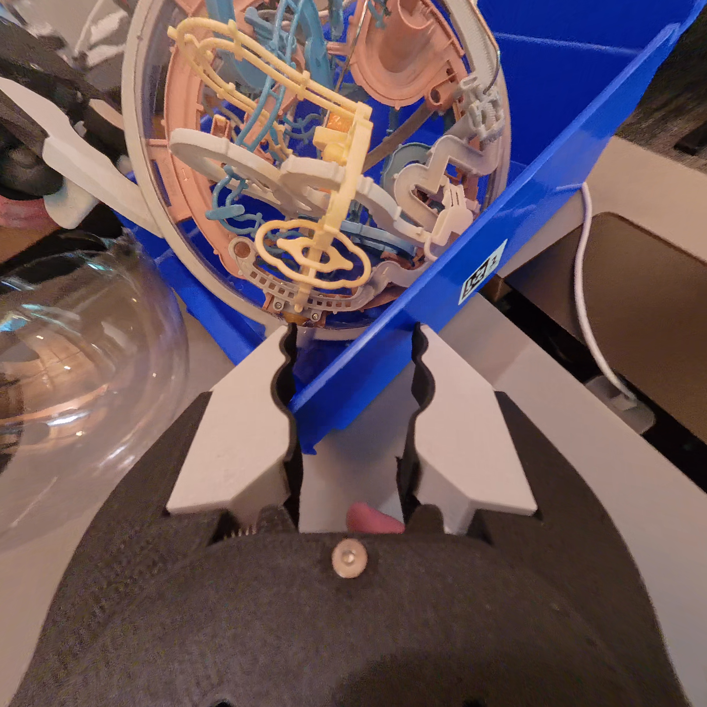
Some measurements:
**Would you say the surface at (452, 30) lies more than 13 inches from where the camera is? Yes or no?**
No

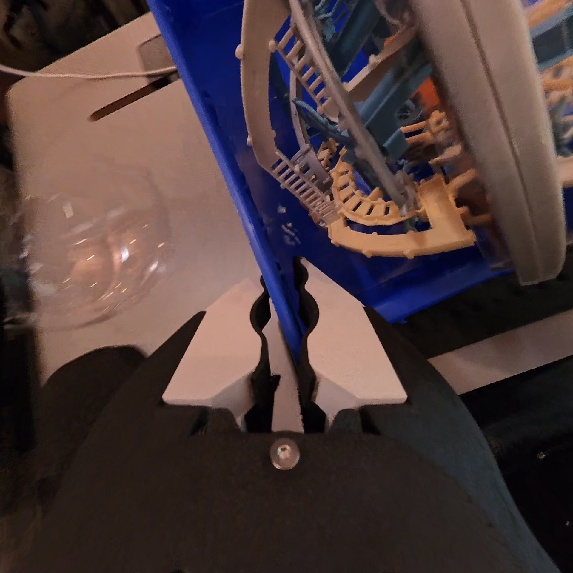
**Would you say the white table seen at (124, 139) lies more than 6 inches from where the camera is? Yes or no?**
Yes

